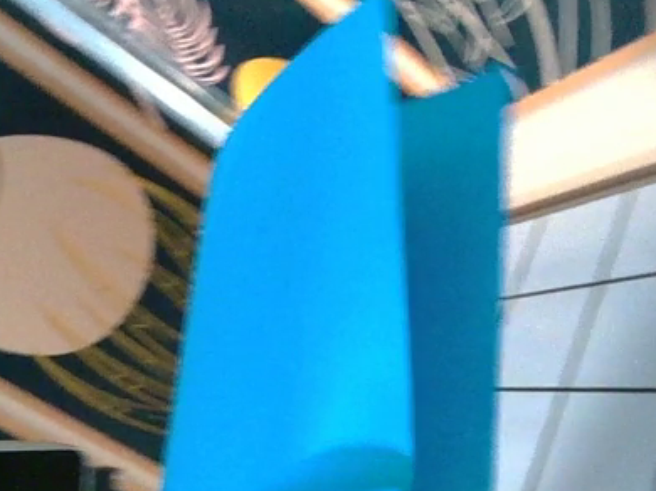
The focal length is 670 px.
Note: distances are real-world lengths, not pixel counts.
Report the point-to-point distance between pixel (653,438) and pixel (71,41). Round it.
0.72 m
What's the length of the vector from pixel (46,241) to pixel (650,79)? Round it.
0.61 m
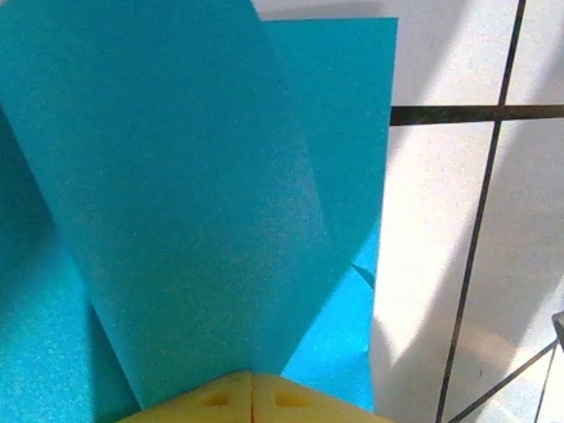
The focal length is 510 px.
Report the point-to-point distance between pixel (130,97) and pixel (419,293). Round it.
0.09 m
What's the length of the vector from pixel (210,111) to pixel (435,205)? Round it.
0.07 m
